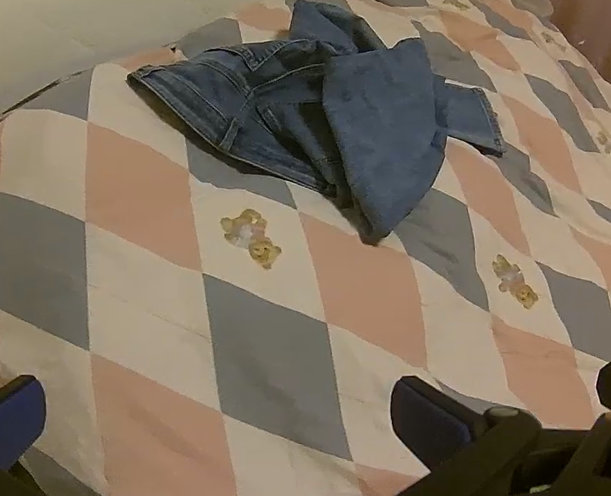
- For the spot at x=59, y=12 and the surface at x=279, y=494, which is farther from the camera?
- the spot at x=59, y=12
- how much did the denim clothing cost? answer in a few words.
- can't tell from the photo
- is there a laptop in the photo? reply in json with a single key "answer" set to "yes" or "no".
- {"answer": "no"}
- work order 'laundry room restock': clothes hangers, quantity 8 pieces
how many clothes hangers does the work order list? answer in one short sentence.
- the work order lists 8 pieces.
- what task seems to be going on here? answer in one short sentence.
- a gripper seems to be about to pick up or fold a piece of clothing lying on a bed.
